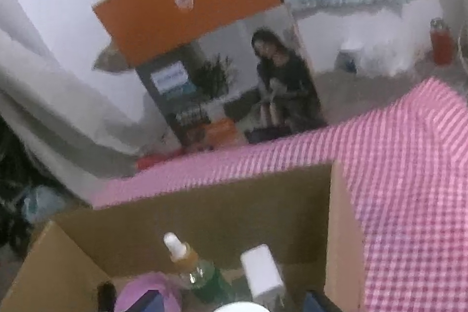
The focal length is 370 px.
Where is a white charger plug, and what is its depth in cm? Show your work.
Location: (261, 271)
Endpoints: (253, 247), (275, 311)
Apparent size = sqrt((275 - 253)^2 + (311 - 247)^2) = 68 px
Actual size: about 5.7 cm
Depth = focal length * actual size / apparent size = 370 * 5.7 / 68 = 31.0 cm
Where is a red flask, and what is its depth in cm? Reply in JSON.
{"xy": [440, 42], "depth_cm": 118.7}
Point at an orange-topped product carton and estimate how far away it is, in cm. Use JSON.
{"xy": [218, 54], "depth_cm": 90.4}
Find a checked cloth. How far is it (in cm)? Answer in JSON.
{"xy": [437, 194], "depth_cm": 31.8}
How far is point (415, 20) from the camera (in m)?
1.27
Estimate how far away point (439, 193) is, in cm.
31.8
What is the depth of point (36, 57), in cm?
103.0
